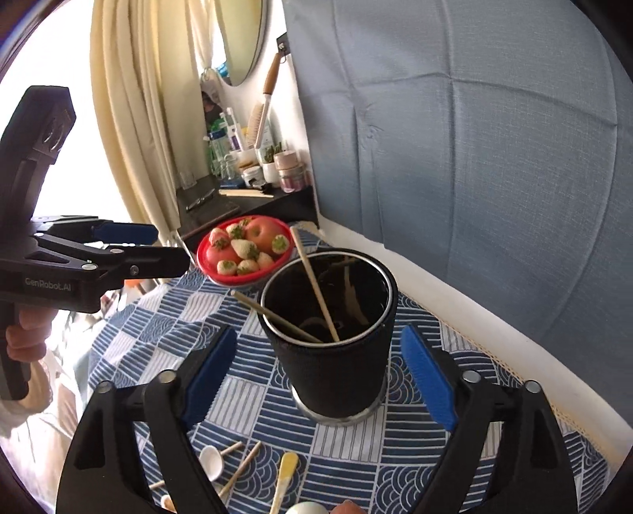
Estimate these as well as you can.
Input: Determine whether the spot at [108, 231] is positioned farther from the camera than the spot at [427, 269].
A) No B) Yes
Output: A)
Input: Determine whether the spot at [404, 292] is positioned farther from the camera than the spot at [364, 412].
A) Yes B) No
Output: A)
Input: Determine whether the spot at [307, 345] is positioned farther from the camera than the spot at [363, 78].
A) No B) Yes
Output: A)
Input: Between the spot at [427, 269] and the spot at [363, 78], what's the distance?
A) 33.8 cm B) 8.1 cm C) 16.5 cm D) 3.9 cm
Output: A)
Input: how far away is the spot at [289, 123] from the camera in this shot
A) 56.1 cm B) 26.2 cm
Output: A)
